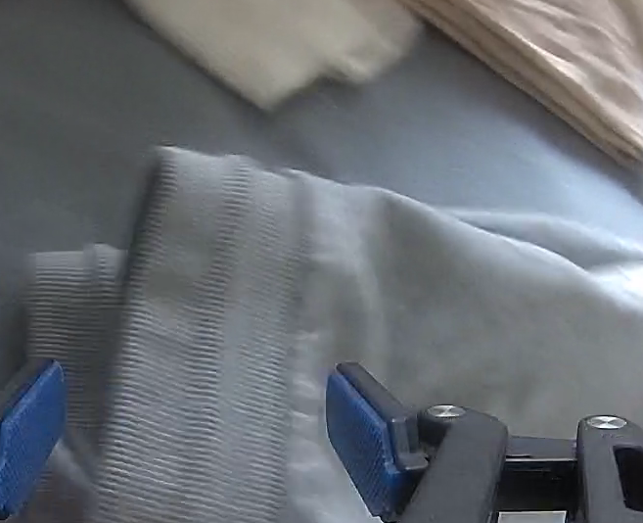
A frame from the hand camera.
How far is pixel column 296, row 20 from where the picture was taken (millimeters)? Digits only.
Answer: 376
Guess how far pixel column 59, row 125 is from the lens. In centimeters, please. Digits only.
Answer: 29.6
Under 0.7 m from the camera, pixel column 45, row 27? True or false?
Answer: True.
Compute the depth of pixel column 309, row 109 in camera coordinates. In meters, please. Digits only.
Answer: 0.369
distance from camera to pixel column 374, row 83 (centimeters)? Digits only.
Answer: 40.5
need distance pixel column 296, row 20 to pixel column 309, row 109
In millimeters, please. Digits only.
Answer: 51
